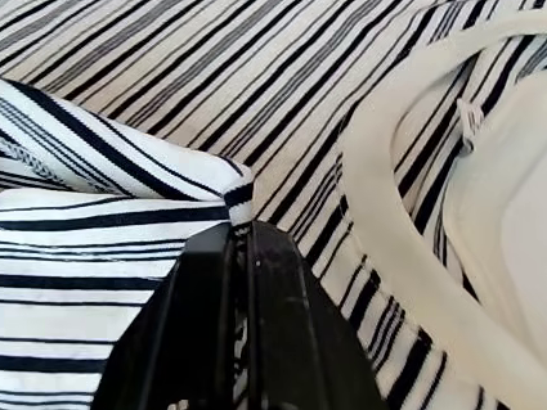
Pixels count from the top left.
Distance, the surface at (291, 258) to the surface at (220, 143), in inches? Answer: 3.8 in
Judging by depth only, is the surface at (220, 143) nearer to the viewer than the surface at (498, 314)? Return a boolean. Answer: False
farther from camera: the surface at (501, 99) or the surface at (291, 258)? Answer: The surface at (501, 99)
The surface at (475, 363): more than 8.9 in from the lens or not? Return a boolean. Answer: False
